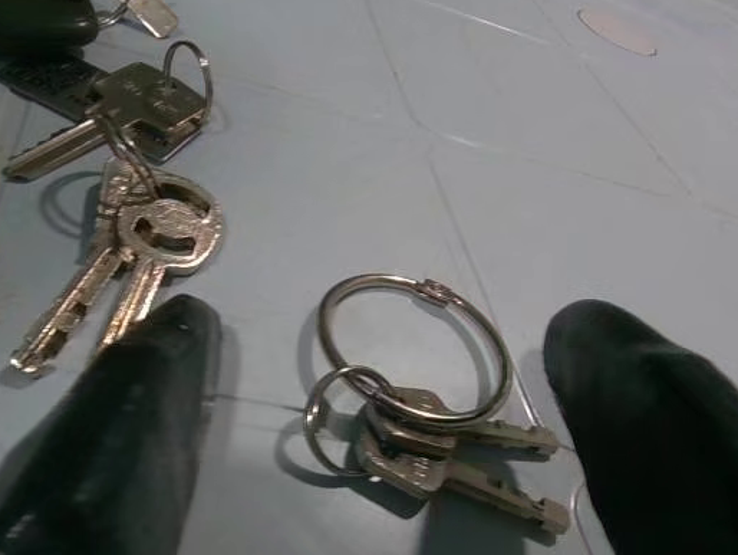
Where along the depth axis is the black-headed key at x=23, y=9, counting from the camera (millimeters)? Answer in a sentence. The range from the camera to the black-headed key at x=23, y=9 is 142mm.
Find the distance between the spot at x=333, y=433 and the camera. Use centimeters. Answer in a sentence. In this image, the depth of the spot at x=333, y=433 is roughly 10.8cm.
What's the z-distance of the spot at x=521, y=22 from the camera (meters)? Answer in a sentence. The spot at x=521, y=22 appears at a camera distance of 0.291m.
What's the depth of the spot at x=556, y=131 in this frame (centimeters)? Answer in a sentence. The z-distance from the camera to the spot at x=556, y=131 is 22.1cm.
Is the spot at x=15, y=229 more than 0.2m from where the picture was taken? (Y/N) N
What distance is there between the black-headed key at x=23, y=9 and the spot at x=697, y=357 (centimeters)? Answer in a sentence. The distance from the black-headed key at x=23, y=9 to the spot at x=697, y=357 is 16.2cm.
